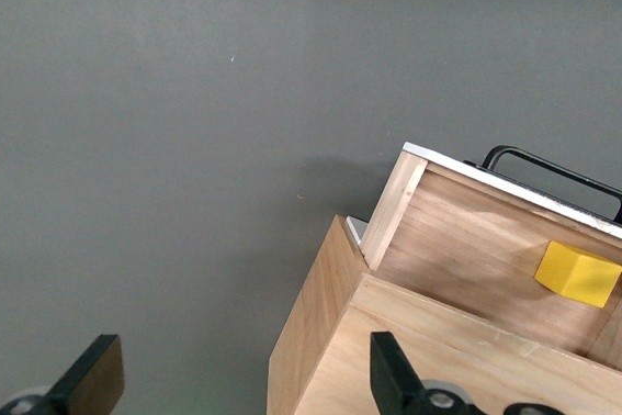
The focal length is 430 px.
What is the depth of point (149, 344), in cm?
65.9
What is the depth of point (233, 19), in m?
0.538
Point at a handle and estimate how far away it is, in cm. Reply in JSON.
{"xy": [494, 156], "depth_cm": 42.9}
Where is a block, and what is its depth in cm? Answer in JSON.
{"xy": [579, 275], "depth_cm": 43.7}
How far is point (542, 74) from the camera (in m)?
0.548
